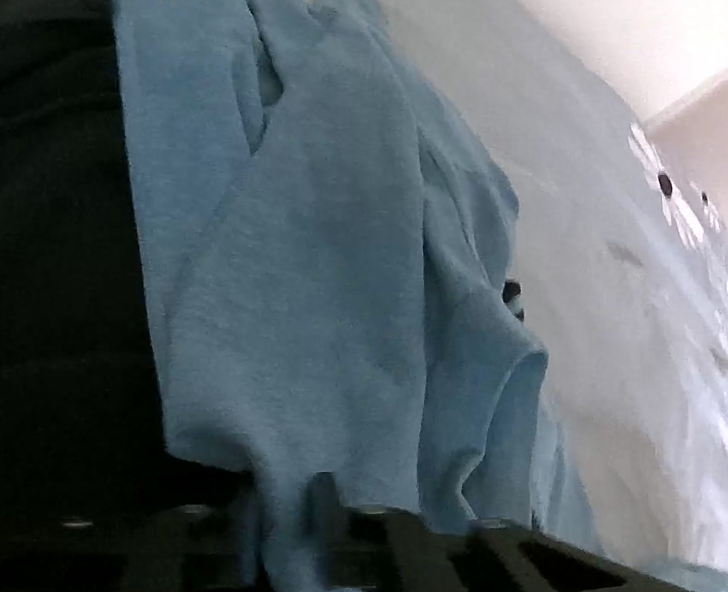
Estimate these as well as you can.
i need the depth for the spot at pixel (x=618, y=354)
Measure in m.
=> 0.435
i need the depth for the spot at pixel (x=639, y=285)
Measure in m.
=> 0.538
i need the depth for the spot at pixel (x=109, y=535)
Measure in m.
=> 0.079
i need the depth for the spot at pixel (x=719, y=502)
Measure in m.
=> 0.466
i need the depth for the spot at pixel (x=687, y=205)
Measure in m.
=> 0.904
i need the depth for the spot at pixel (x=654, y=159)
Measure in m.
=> 0.877
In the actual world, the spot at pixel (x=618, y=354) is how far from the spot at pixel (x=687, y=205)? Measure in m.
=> 0.649
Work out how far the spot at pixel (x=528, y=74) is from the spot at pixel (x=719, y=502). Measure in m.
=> 0.520
